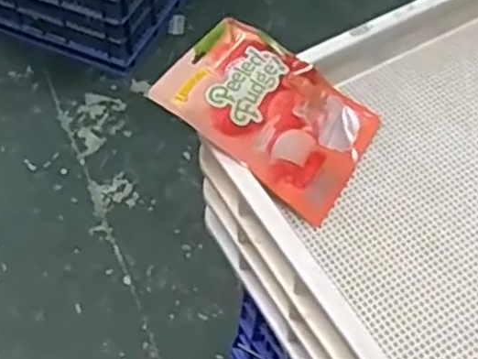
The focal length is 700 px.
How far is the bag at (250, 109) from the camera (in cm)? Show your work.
Endpoints: (187, 51), (350, 178)
Actual size ~ 21.6 cm
Size in pixels = sqrt((350 - 187)**2 + (178 - 51)**2) = 207 px
Distance = focal length * actual size / size in pixels = 700 * 21.6 / 207 = 73.0 cm
